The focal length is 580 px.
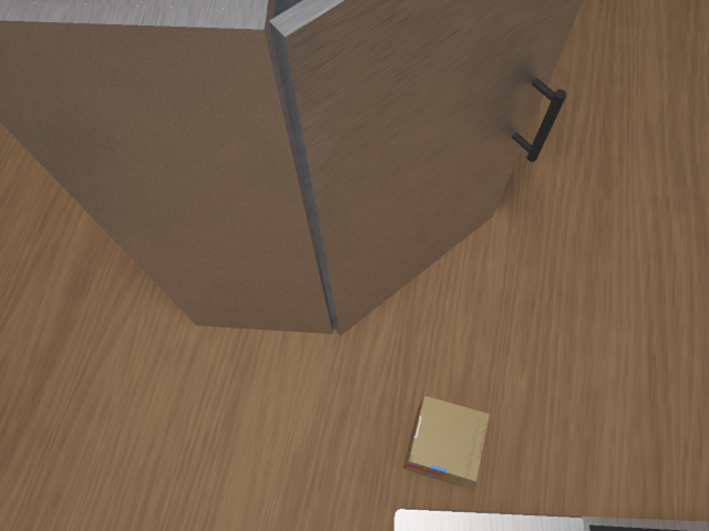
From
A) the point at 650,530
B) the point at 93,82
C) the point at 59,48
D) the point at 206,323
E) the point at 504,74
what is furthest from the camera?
the point at 206,323

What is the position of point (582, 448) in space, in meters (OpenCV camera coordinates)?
(0.287, 0.231, 0.727)

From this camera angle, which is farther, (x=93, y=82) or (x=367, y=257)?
(x=367, y=257)

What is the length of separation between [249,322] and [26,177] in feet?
1.490

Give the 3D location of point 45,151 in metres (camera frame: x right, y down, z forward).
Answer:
(-0.219, -0.081, 0.409)

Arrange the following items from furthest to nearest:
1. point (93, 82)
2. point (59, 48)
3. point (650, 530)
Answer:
1. point (650, 530)
2. point (93, 82)
3. point (59, 48)

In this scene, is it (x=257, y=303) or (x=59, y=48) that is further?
(x=257, y=303)

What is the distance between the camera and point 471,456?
0.608 m

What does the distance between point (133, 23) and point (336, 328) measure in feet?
1.740

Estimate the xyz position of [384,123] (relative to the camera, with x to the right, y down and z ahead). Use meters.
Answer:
(0.022, -0.104, 0.422)

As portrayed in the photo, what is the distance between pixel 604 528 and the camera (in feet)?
2.147

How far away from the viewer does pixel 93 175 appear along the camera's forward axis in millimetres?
436

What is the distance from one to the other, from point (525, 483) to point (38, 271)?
73.4 centimetres

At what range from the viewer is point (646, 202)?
859 mm

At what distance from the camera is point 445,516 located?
69.0 centimetres

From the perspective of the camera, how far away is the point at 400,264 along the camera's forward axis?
0.723 m

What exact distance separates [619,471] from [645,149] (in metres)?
0.486

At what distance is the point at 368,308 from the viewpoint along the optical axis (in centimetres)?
77.6

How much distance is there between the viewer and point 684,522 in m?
0.572

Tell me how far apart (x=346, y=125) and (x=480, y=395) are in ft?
1.587

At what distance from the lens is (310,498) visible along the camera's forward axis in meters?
0.713

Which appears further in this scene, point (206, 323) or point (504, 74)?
point (206, 323)

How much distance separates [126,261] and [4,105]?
50.5 centimetres
